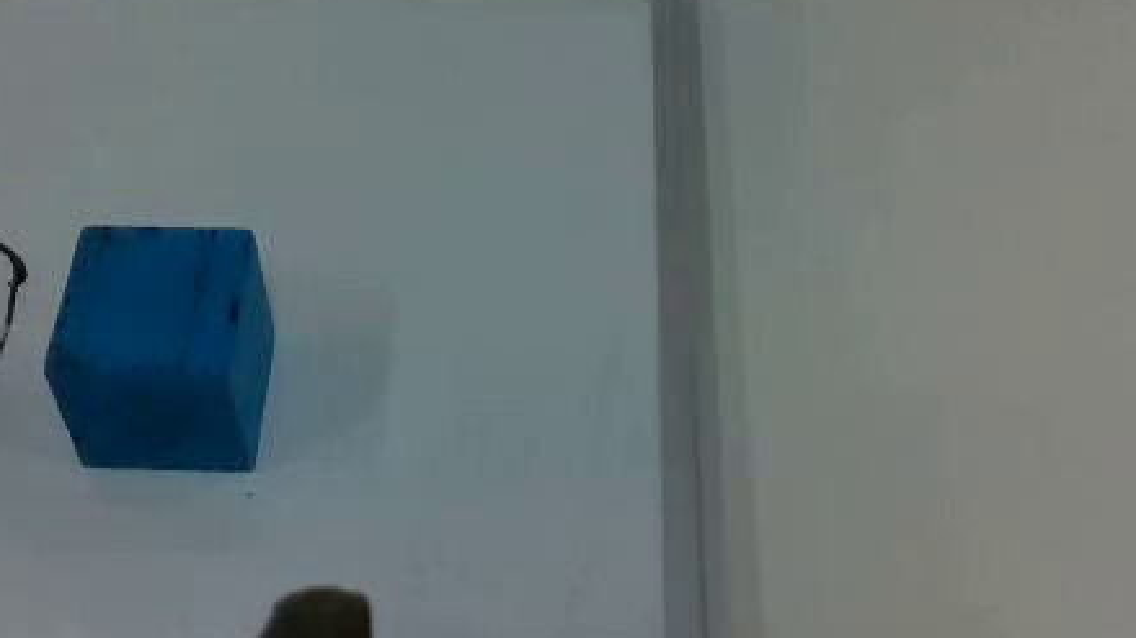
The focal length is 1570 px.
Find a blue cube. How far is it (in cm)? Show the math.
Location: (163, 339)
Opposite edges: (158, 228), (158, 468)
Apparent size = 468 - 228 = 240 px
Real size ≈ 6.8 cm
Distance from the camera = focal length * real size / apparent size = 1570 * 6.8 / 240 = 44.5 cm
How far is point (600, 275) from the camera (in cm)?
48.7
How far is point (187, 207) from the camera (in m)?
0.51
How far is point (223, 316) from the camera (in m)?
0.42
